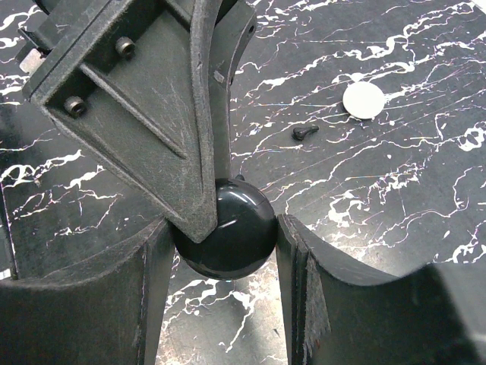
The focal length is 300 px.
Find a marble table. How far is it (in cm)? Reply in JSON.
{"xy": [395, 182], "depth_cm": 33.5}
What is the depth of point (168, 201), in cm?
12.7
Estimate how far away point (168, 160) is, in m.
0.125
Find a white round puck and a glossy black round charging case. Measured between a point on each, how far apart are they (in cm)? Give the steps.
White round puck: at (364, 99), depth ~ 36.6 cm
Glossy black round charging case: at (231, 229), depth ~ 13.2 cm
Difference in the image plane ~ 19.7 cm
Depth difference = 36.6 - 13.2 = 23.4 cm
Total distance = sqrt(difference in the image plane**2 + depth difference**2) = sqrt(19.7**2 + 23.4**2) = 30.6 cm
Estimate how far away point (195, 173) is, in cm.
12.7
